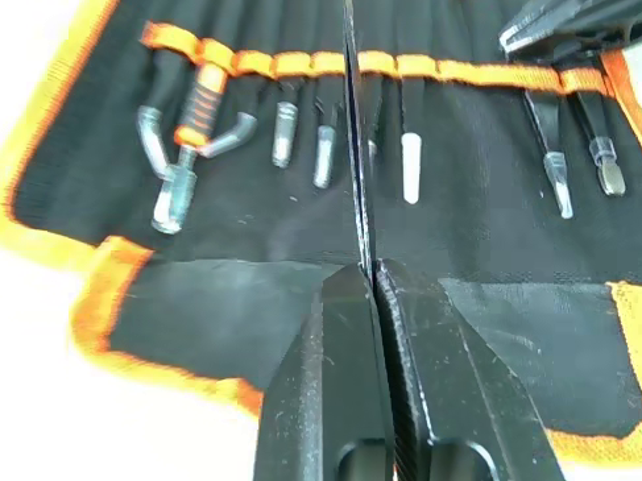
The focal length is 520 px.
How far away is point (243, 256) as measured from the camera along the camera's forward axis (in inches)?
6.00

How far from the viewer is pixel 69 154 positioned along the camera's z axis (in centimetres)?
15.6

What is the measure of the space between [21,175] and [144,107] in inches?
1.79

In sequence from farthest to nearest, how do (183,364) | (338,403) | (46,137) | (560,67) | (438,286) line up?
(560,67)
(46,137)
(183,364)
(438,286)
(338,403)

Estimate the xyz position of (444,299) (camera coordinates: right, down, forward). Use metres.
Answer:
(0.018, 0.009, 0.077)

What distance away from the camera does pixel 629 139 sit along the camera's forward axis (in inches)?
6.97

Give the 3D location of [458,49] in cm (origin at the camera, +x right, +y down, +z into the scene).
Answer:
(5.3, -7.5, 20.0)

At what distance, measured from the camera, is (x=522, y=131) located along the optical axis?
0.595 feet

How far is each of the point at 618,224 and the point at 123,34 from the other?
0.579 feet

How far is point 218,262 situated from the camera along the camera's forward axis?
0.15 meters

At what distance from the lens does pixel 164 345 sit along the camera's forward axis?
12.3 centimetres

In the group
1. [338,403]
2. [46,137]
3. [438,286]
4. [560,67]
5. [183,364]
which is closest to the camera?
[338,403]

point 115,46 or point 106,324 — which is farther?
point 115,46

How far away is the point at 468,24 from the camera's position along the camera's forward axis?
21.4cm

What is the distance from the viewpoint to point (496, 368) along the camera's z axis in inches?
2.58

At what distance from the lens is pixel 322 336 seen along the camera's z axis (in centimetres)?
7.0

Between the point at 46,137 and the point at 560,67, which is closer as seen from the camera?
the point at 46,137

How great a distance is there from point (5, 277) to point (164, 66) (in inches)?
3.56

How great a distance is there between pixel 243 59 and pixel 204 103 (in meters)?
0.03

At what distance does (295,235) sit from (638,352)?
97 millimetres

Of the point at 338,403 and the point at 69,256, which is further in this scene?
the point at 69,256

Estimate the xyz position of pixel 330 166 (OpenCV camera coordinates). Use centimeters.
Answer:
(0.3, -2.4, 17.0)
